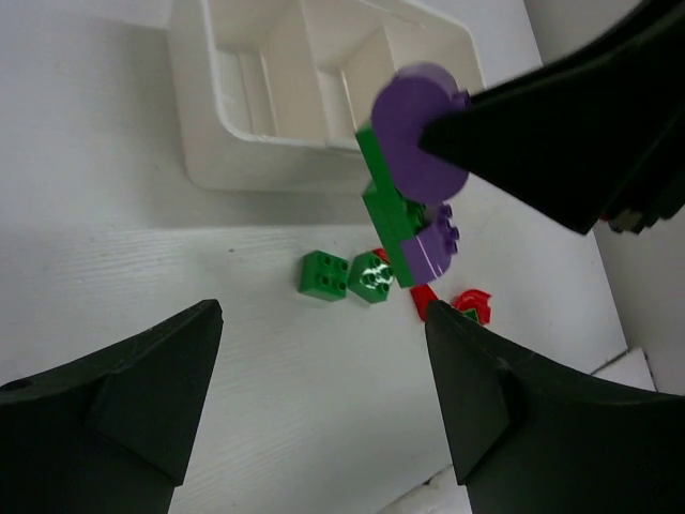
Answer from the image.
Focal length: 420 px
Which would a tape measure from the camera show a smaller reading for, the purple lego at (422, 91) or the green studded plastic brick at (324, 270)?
the purple lego
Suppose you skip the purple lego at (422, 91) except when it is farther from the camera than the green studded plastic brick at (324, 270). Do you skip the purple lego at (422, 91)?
yes
